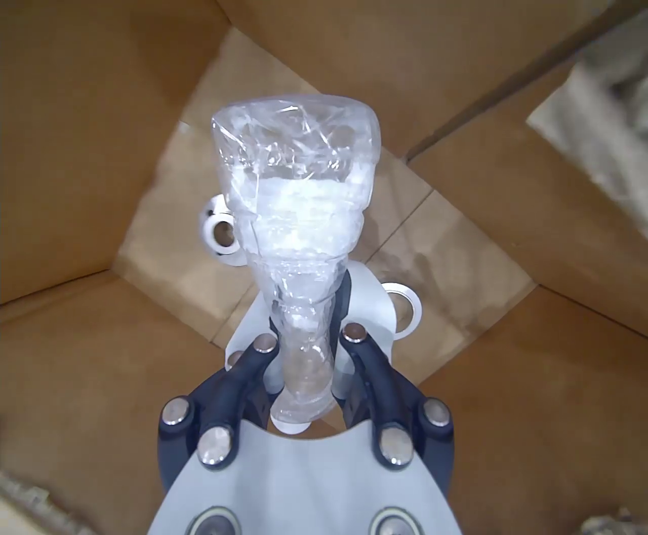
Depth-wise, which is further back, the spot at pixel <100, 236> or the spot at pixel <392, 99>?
The spot at pixel <100, 236>
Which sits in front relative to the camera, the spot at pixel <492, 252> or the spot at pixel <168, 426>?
The spot at pixel <168, 426>
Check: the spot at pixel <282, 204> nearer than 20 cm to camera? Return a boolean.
True
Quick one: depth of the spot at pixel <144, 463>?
Roughly 13.4 cm
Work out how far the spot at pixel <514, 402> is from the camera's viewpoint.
Roughly 14.1 cm
